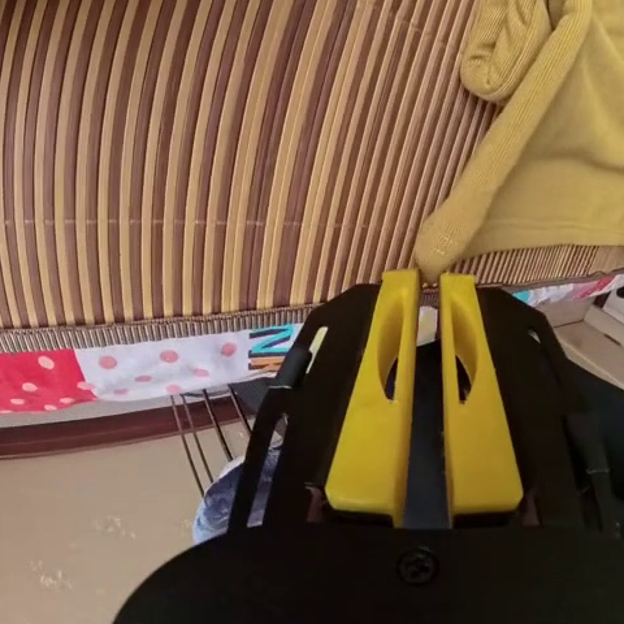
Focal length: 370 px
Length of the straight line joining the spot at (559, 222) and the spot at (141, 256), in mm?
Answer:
377 mm.
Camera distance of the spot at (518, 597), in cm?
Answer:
3.9 cm.
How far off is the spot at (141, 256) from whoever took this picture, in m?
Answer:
0.176 m.
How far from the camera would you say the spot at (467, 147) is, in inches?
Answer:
8.4 in.
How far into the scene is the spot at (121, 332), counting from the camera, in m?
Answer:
0.189 m.
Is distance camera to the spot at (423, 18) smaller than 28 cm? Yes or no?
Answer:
Yes.
